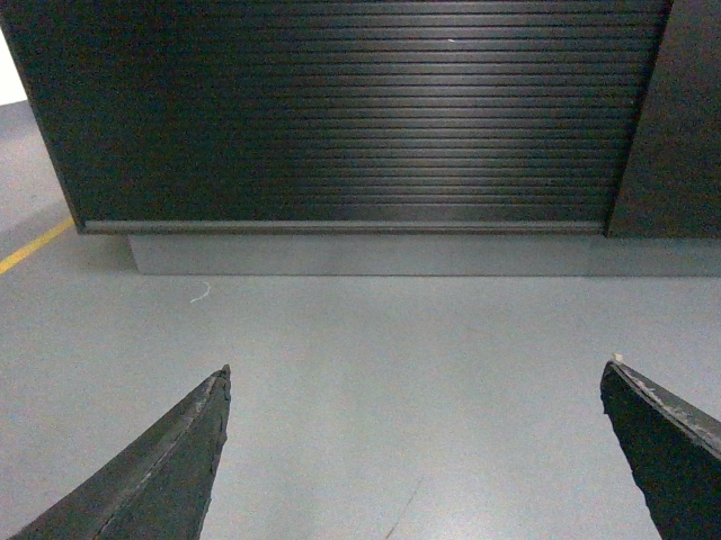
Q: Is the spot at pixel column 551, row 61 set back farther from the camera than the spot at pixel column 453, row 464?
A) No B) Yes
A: B
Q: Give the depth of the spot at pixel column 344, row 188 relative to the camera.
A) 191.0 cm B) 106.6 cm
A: B
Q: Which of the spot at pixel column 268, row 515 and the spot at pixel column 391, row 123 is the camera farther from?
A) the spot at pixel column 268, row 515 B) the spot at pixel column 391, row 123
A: B
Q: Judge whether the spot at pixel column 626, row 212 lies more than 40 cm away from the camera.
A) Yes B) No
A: A
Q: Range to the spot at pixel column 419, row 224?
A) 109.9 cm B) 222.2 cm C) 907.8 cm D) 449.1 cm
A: A
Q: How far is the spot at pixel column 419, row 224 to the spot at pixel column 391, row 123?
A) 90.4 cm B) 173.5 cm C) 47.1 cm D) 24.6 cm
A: D
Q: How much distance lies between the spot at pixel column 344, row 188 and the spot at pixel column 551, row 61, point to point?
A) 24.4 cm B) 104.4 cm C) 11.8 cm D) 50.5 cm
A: D
